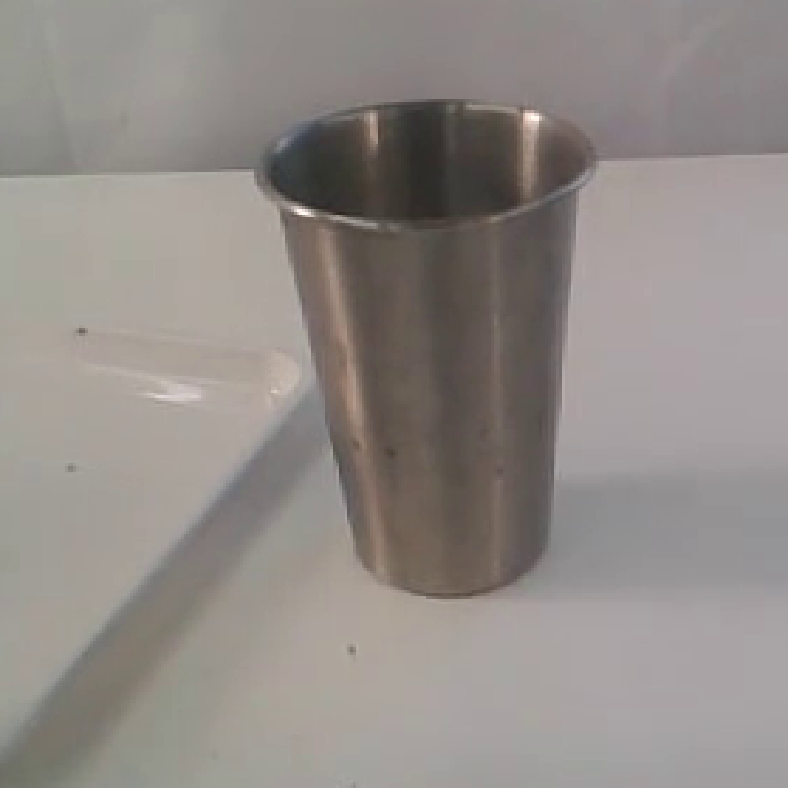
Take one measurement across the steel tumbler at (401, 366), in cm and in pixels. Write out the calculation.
Real size ≈ 13.6 cm
Edges: (375, 574), (435, 101)
Apparent size = √((435 - 375)² + (574 - 101)²) = 477 px
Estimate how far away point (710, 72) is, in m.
0.706
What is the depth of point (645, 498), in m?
0.459
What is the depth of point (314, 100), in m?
0.717
